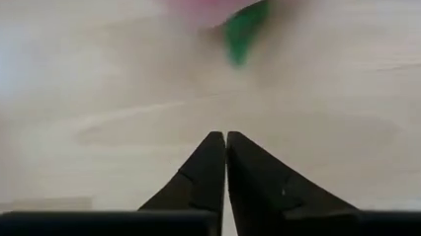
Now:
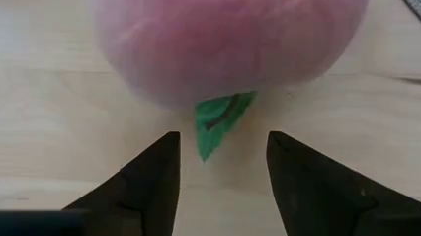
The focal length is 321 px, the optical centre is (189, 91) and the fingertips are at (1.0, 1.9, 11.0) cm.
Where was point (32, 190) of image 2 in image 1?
[104, 121]
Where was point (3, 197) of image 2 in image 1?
[85, 131]
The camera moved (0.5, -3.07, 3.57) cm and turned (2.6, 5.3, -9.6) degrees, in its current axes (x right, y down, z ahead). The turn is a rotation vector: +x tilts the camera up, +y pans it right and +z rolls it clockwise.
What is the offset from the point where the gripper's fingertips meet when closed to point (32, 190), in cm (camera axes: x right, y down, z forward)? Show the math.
Match in image 1: (104, 121)
Lens distortion: small
With the camera's turn undone = (104, 121) rotated by (-2.6, -5.3, 9.6) degrees = (66, 119)
Shift in y = 119 - 190 = -71 px
Pixels from centre = 119 - 91 = 28 px
Depth = (focal length * move down - pixels from centre * move ahead) / shift = (321 * (-3.07) - 28 * 3.57) / (-71) = (-985.47 - 99.96) / (-71) = -1085.43 / (-71) = 15.3 cm
Right of the camera = (x - centre x) * depth / focal length = (32 - 189) * 15.3 / 321 = -7.5 cm
Down from the camera = (y - centre y) * depth / focal length = (190 - 91) * 15.3 / 321 = 4.7 cm
Offset = (right, down, depth) - fingertips = (-7.5, 4.7, 15.3) - (1.0, 1.9, 11.0) = (-8.5, 2.8, 4.3) cm
Between the fingers? no
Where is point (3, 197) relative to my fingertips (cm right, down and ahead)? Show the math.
Match in image 1: (85, 131)
Lens distortion: small
With the camera's turn undone = (85, 131) rotated by (-2.6, -5.3, 9.6) degrees = (44, 126)
Shift in y = 126 - 197 = -71 px
Pixels from centre = 126 - 91 = 35 px
Depth = (focal length * move down - pixels from centre * move ahead) / shift = (321 * (-3.07) - 35 * 3.57) / (-71) = (-985.47 - 124.95) / (-71) = -1110.42 / (-71) = 15.6 cm
Right of the camera ≈ -9.2 cm
Down from the camera ≈ 5.2 cm
Offset = (right, down, depth) - fingertips = (-9.2, 5.2, 15.6) - (1.0, 1.9, 11.0) = (-10.2, 3.3, 4.6) cm
Between the fingers? no
